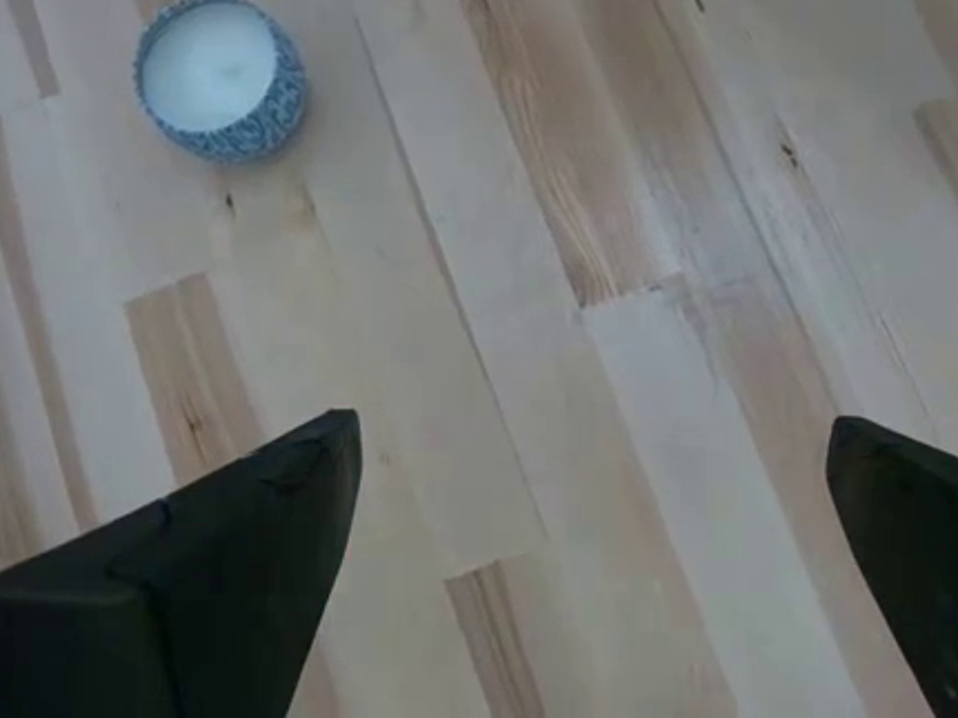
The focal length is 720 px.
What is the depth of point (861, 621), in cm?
27.0
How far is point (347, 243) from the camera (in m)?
0.30
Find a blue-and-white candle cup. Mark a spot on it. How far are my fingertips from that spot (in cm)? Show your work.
Where the fingertips would meet: pixel (599, 442), depth ≈ 10.9 cm
Blue-and-white candle cup: pixel (221, 74), depth ≈ 28.0 cm
Ahead = object depth - fingertip depth = 28.0 - 10.9 = 17.1 cm
Right of the fingertips ≈ -13.1 cm
Down from the fingertips ≈ -11.4 cm
Straight-line distance = √(ahead² + right² + down²) = √(17.1² + (-13.1)² + (-11.4)²) = 24.4 cm
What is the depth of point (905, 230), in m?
0.29
